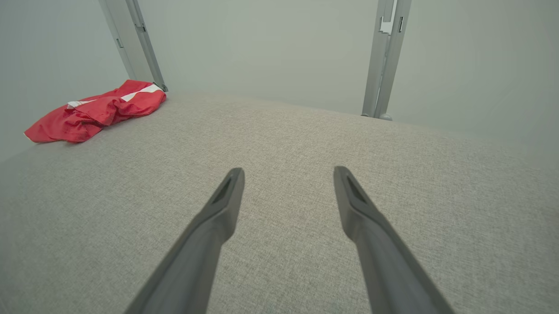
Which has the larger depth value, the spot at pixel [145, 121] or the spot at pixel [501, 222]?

spot at pixel [145, 121]

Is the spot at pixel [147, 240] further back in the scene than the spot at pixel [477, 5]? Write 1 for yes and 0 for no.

0

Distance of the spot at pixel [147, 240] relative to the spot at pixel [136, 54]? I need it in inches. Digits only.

43.7

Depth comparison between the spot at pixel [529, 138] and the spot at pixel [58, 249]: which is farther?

spot at pixel [529, 138]

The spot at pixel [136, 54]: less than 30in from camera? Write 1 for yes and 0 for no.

0

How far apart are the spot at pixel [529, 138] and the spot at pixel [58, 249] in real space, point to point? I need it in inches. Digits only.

36.6

